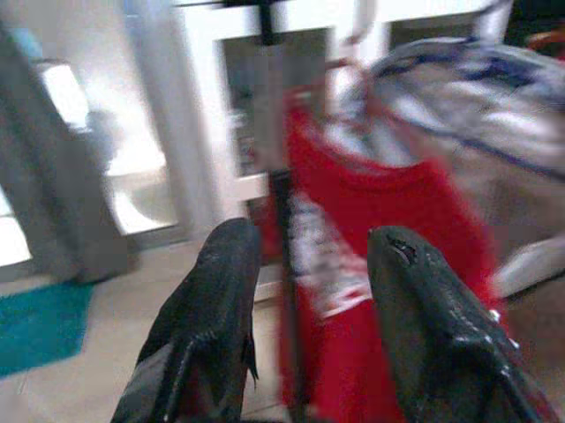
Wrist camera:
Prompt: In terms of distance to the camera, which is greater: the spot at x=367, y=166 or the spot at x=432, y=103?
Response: The spot at x=432, y=103.

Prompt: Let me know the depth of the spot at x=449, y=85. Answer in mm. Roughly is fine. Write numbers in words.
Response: Four hundred five millimetres.

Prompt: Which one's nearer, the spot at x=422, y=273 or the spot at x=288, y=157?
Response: The spot at x=422, y=273.

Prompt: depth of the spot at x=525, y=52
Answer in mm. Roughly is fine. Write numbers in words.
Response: Three hundred forty-nine millimetres.

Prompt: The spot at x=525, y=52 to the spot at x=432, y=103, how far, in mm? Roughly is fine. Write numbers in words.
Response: One hundred one millimetres.

